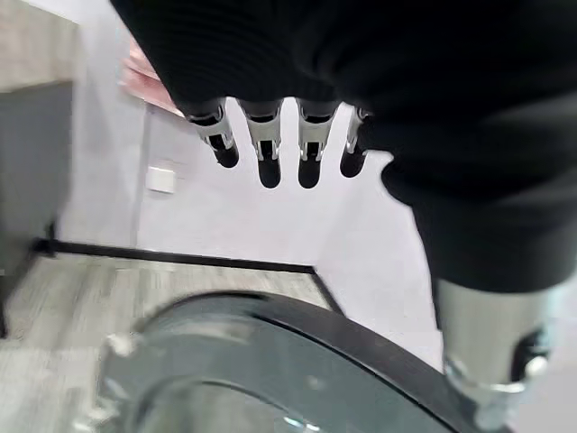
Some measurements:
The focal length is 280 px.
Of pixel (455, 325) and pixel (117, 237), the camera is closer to pixel (455, 325).
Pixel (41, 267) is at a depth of 83.0 centimeters.
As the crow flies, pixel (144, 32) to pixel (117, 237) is 118.0 centimeters.
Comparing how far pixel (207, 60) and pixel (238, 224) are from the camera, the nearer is pixel (207, 60).
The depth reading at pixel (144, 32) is 6.6 centimeters.
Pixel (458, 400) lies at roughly 9.3 centimeters from the camera.
